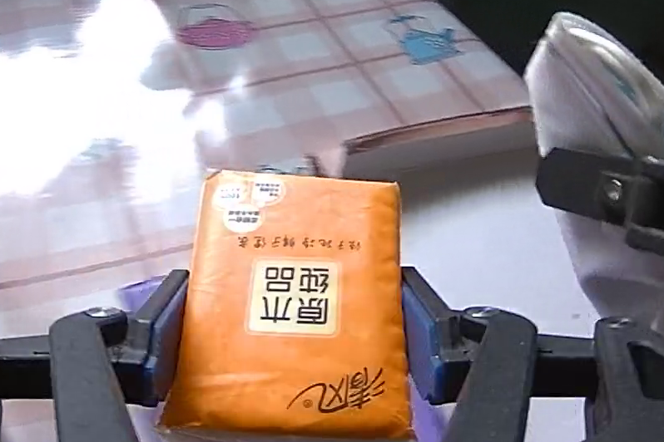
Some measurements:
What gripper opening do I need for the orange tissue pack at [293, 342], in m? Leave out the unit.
0.045
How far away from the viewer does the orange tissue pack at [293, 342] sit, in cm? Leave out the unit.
11.8
